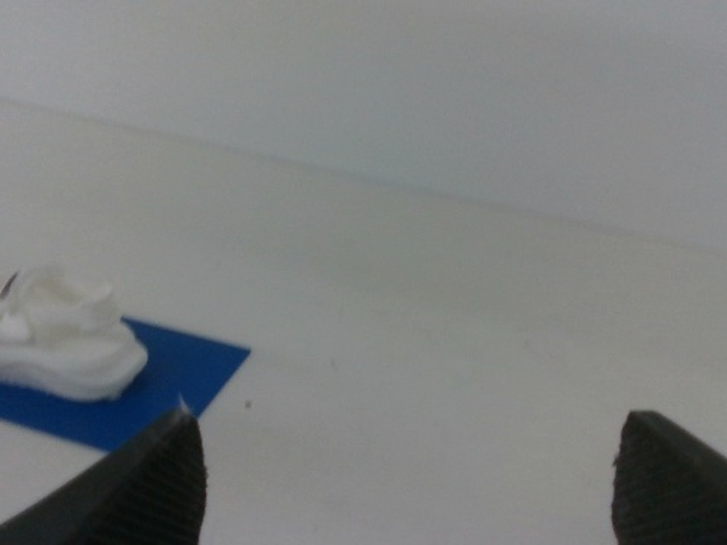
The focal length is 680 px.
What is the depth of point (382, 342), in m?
0.438
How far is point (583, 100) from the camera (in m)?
0.584
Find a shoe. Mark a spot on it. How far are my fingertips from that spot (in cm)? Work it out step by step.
Where the fingertips would meet: pixel (415, 453), depth ≈ 11.9 cm
Shoe: pixel (29, 330), depth ≈ 34.1 cm
Forward = object depth - fingertip depth = 34.1 - 11.9 = 22.2 cm
Right of the fingertips ≈ -17.9 cm
Down from the fingertips ≈ -0.2 cm
Total distance = sqrt(forward^2 + right^2 + down^2) = sqrt(22.2^2 + (-17.9)^2 + (-0.2)^2) = 28.5 cm
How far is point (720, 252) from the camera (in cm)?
61.3
